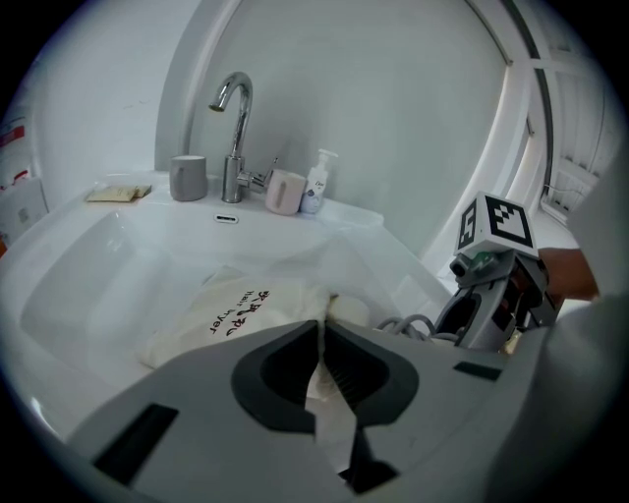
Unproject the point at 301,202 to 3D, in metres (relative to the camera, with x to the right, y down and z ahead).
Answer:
(-0.043, -0.121, 0.373)

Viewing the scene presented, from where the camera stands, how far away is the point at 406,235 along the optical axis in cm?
83.2

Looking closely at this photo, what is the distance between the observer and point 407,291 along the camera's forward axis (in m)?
0.289

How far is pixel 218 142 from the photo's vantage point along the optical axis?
37.6 cm

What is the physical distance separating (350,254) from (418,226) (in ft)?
2.376

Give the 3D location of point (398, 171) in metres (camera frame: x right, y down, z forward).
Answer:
(0.372, -0.361, 0.590)

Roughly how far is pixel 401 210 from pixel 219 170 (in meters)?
0.844

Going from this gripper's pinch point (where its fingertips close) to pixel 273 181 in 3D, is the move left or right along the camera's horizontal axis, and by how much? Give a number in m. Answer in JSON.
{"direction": "left", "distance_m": 0.104}

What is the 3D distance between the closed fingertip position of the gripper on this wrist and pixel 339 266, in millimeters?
269

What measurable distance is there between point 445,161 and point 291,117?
832 mm

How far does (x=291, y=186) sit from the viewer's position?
0.309 m

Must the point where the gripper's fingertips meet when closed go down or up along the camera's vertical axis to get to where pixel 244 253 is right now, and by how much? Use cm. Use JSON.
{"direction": "up", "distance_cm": 4.2}

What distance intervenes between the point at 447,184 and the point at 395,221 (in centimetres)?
45.1

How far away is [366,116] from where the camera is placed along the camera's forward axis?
0.432 metres

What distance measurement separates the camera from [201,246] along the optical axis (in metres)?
0.301

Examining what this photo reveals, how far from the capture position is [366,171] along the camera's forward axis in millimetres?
562

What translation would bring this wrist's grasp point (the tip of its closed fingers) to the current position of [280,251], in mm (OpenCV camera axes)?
(-103, -47, 263)

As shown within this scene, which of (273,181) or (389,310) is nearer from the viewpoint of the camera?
(389,310)

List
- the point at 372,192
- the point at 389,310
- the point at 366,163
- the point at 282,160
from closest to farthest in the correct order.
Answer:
the point at 389,310
the point at 282,160
the point at 366,163
the point at 372,192

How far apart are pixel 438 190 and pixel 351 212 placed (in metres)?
0.674

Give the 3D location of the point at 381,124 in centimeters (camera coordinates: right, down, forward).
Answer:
(25.3, -49.8, 45.7)

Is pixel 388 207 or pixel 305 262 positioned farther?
pixel 388 207

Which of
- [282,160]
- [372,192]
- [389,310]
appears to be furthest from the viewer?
[372,192]

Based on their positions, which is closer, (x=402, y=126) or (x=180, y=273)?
(x=180, y=273)

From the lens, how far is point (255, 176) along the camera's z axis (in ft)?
1.000

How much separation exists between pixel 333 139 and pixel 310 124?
10.2cm

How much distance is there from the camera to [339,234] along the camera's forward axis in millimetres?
406
